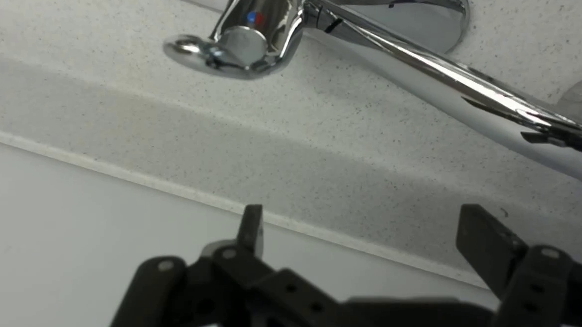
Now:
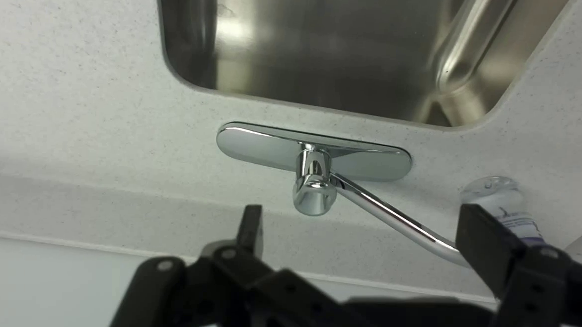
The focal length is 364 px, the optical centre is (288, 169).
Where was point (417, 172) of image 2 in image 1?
[477, 45]
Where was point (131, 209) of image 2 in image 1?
[11, 80]
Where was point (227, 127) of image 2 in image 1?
out of view
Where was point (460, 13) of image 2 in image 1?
out of view
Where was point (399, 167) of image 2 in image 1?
[444, 28]
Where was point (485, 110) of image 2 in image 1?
out of view
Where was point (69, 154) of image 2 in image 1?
out of view
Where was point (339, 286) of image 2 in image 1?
[310, 241]
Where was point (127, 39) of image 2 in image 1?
out of view
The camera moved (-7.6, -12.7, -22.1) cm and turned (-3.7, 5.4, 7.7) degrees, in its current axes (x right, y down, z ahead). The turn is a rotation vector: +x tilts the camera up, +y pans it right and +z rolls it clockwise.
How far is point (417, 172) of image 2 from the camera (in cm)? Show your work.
Match in image 1: (477, 45)
Lens distortion: small
Without the rotation = (477, 45) rotated by (3.7, -5.4, -7.7) degrees = (420, 2)
Parallax in y = 2 - 172 = -170 px
Pixels from centre = 2 - 169 = -167 px
Depth = (focal length · move down - pixels from centre · move ahead) / parallax = (364 · (-12.7) - (-167) · (-22.1)) / (-170) = (-4622.8 - 3690.7) / (-170) = -8313.5 / (-170) = 48.9 cm
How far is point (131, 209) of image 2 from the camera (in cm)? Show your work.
Match in image 1: (11, 80)
Lens distortion: small
Without the rotation = (11, 80) rotated by (3.7, -5.4, -7.7) degrees = (-65, 91)
Parallax in x = -65 - 131 = -196 px
Pixels from centre = -65 - 288 = -353 px
Depth = (focal length · move right - pixels from centre · move ahead) / parallax = (364 · (-7.6) - (-353) · (-22.1)) / (-196) = (-2766.4 - 7801.3) / (-196) = -10567.7 / (-196) = 53.9 cm
